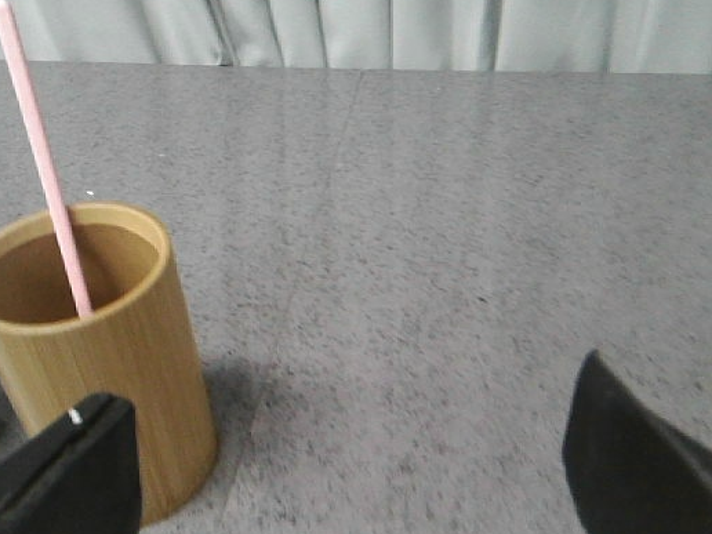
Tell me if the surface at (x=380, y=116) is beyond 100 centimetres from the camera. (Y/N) N
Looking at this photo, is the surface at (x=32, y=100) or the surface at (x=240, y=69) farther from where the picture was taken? the surface at (x=240, y=69)
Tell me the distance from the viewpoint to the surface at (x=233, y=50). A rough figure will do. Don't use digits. seventy-four centimetres
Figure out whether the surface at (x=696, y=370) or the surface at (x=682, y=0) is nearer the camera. the surface at (x=696, y=370)
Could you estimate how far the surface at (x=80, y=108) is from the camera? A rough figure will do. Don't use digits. sixty-eight centimetres
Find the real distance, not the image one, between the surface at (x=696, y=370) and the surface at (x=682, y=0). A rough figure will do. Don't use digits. forty-two centimetres
